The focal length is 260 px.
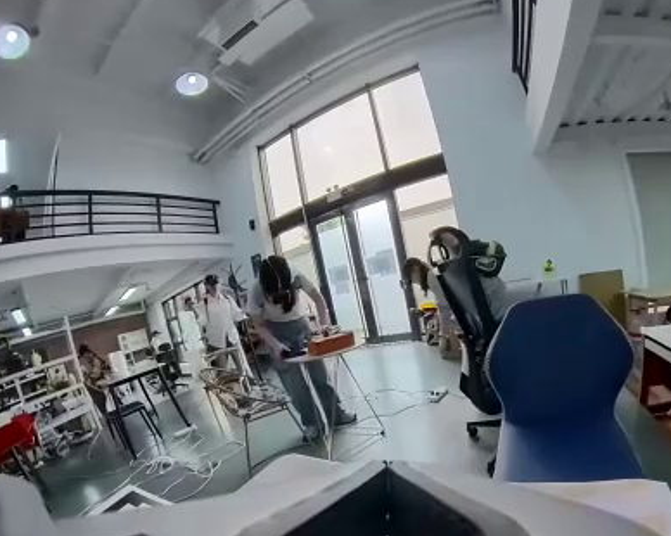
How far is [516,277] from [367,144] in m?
3.068

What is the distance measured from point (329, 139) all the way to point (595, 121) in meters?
3.998

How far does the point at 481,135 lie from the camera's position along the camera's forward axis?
3044 mm

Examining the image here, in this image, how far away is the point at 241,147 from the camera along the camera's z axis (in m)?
5.251

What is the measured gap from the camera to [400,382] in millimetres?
2186

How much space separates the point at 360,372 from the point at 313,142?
4037 millimetres

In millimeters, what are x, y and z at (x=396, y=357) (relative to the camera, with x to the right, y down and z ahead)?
(745, 1098, 3037)

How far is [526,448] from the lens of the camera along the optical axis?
1.547 feet

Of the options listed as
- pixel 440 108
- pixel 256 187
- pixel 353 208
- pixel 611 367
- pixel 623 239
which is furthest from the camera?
pixel 256 187

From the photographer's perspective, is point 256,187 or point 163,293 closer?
point 256,187

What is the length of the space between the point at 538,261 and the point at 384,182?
2.492 meters

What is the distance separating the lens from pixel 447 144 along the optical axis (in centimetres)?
331.6

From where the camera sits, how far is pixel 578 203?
92.43 inches

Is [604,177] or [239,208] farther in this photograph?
[239,208]

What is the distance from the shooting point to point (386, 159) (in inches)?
158.34

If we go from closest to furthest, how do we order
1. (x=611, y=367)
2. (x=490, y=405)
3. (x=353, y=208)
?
(x=611, y=367) → (x=490, y=405) → (x=353, y=208)

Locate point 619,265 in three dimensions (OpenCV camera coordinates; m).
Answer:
(3.316, -0.249, 2.032)

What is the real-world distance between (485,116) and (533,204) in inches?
53.76

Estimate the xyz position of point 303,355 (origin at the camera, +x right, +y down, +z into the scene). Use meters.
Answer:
(-0.193, 0.485, 1.437)

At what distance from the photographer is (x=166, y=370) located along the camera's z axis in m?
4.897

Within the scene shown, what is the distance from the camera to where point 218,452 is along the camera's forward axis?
5.491 feet

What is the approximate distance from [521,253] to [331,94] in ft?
13.096

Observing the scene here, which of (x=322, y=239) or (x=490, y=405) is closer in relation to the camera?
(x=490, y=405)
